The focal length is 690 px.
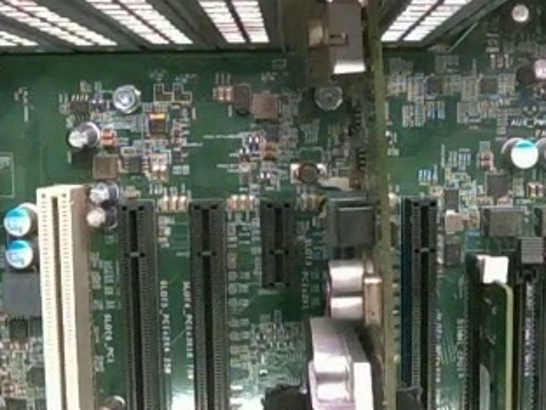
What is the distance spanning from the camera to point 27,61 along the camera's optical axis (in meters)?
0.20

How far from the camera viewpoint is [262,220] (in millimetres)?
196

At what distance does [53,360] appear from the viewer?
0.20 meters

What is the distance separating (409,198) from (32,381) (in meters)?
0.12

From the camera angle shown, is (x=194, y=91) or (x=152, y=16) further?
(x=194, y=91)

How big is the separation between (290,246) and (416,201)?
0.04 metres

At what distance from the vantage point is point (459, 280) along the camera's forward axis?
7.95 inches

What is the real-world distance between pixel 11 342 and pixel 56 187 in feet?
0.16

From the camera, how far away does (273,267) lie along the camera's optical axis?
0.19m

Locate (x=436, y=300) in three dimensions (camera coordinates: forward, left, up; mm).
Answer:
(200, -48, -28)

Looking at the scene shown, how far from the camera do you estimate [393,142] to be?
200mm

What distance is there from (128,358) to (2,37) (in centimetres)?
9.7

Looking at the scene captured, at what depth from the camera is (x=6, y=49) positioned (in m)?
0.19

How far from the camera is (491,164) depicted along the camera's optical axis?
199 mm

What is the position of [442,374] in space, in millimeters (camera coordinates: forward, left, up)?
(204, -51, -51)

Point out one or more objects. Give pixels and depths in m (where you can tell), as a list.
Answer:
- green motherboard (208, 117): 0.201 m
- gpu (342, 395)

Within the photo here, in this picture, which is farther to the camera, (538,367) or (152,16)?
(538,367)
